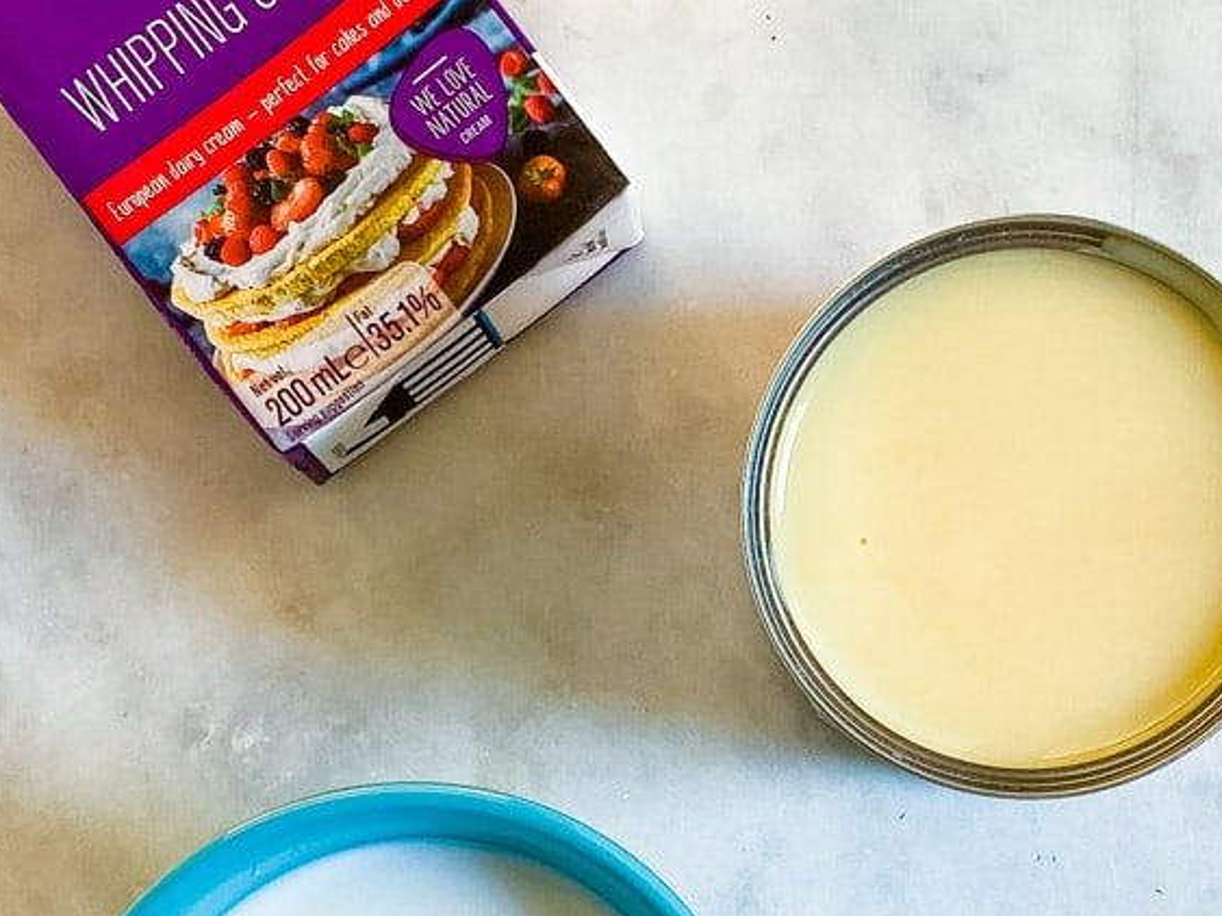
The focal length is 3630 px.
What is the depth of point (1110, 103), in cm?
51.6
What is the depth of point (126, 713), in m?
0.52
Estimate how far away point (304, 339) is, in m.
0.48
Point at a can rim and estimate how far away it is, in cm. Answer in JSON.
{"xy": [1220, 322], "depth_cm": 47.7}
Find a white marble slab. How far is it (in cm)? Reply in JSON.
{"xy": [578, 626], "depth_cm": 51.7}
